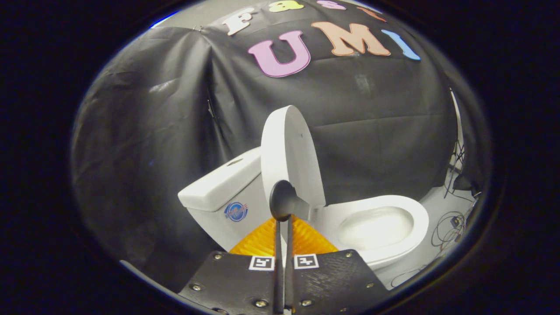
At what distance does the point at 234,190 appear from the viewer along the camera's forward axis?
237 mm

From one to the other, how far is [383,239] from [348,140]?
541 mm

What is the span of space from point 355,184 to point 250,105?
0.769 m

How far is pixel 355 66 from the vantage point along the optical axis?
490mm

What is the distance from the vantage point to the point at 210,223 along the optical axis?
21.8 centimetres

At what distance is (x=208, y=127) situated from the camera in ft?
1.898

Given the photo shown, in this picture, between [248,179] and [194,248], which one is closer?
[248,179]

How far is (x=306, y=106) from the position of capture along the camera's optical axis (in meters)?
0.660

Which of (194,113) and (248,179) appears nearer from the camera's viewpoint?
(248,179)

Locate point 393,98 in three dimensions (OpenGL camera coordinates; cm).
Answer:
(56.2, 37.9, -49.6)

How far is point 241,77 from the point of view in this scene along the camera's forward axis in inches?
26.13

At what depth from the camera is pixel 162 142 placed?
1.251ft

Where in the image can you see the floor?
(438, 196)

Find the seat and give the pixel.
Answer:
(418, 215)

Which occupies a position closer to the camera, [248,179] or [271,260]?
[271,260]

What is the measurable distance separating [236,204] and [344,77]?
29.78 inches

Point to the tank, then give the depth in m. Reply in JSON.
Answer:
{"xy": [218, 186], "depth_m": 0.212}

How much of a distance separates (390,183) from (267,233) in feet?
2.749

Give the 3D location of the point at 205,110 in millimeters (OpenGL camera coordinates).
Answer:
(-368, 281, -558)

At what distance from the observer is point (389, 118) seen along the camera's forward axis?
55.1 centimetres

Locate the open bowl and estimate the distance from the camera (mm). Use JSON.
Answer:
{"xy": [376, 227], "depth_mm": 376}
